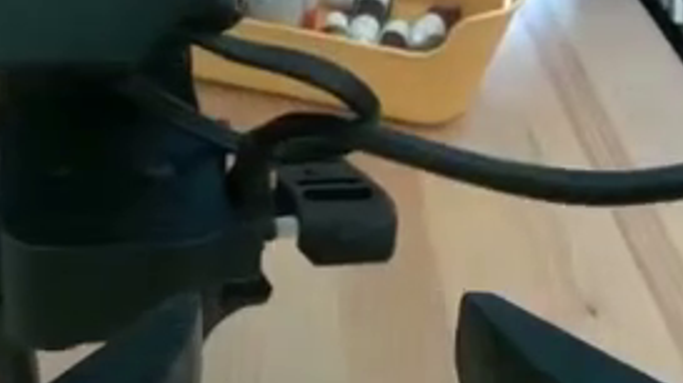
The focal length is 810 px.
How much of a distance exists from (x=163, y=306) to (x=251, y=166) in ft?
0.286

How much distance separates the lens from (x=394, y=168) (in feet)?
1.396

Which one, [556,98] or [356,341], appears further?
[556,98]

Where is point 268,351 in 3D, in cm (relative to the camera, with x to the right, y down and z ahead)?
(-3.1, 6.6, 33.2)

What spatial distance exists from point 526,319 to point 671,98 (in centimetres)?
44.7

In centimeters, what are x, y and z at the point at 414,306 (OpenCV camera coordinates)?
(3.0, 5.0, 36.2)

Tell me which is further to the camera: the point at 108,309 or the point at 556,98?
the point at 556,98

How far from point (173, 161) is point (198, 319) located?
8.9cm

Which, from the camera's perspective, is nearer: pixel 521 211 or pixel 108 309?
pixel 108 309

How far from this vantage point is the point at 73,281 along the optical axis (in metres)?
0.163

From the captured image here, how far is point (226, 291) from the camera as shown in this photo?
0.188 meters

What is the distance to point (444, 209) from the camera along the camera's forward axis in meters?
0.411

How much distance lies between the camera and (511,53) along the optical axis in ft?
1.704

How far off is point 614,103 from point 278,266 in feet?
0.790

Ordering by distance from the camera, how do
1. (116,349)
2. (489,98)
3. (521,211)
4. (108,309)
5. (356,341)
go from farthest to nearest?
(489,98)
(521,211)
(356,341)
(108,309)
(116,349)

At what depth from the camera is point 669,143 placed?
0.472 m

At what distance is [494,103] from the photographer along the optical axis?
0.478 m

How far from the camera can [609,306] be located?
0.382 m

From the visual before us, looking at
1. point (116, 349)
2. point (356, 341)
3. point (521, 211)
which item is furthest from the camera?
point (521, 211)

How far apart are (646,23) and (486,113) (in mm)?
173

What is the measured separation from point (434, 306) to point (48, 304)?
225 millimetres

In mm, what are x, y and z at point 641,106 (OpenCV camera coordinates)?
(171, -49, 496)

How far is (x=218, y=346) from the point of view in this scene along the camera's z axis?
32.9 centimetres
